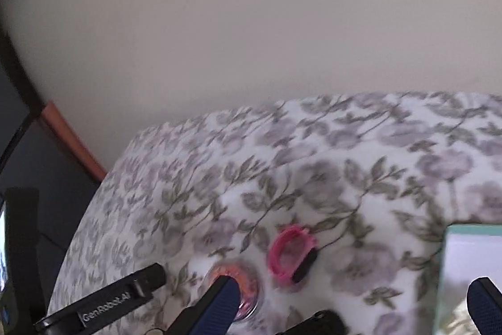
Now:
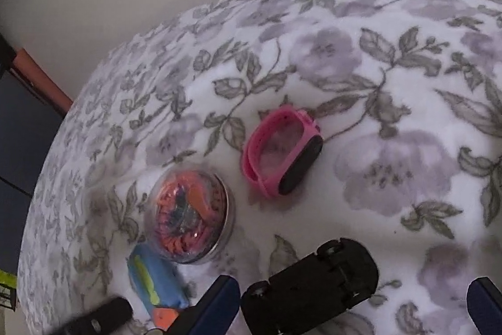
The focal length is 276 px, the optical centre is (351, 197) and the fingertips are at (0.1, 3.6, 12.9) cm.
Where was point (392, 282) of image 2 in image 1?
[358, 334]
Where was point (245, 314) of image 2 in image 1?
out of view
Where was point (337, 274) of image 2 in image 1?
[323, 328]
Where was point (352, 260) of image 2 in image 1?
[332, 321]
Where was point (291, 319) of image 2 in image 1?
out of view
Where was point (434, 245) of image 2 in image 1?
[383, 313]
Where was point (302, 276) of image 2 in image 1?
[303, 329]
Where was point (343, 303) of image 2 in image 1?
out of view
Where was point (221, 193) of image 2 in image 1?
[255, 280]
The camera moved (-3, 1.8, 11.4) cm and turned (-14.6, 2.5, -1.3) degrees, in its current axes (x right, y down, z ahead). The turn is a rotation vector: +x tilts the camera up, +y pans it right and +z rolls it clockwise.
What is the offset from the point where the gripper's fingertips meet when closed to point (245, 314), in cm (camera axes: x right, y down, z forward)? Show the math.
Match in image 1: out of view, so can't triangulate
Depth by eye: about 12.7 cm
Right of the camera: about -5.5 cm
Down from the camera: about 6.1 cm
Offset = (right, down, depth) - fingertips = (-5.5, 6.1, 12.7) - (0.1, 3.6, 12.9) = (-5.6, 2.5, -0.2) cm
Is that point where the fingertips would close? no
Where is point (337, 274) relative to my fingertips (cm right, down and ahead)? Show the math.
Match in image 1: (323, 328)
Lens distortion: too large to triangulate
Depth by eye: about 13.0 cm
Right of the camera = (x - centre x) * depth / focal length = (337 - 351) * 13.0 / 276 = -0.7 cm
Down from the camera = (y - centre y) * depth / focal length = (274 - 197) * 13.0 / 276 = 3.6 cm
Offset = (right, down, depth) - fingertips = (-0.7, 3.6, 13.0) - (0.1, 3.6, 12.9) = (-0.8, 0.0, 0.1) cm
Is that point where the fingertips would close? yes
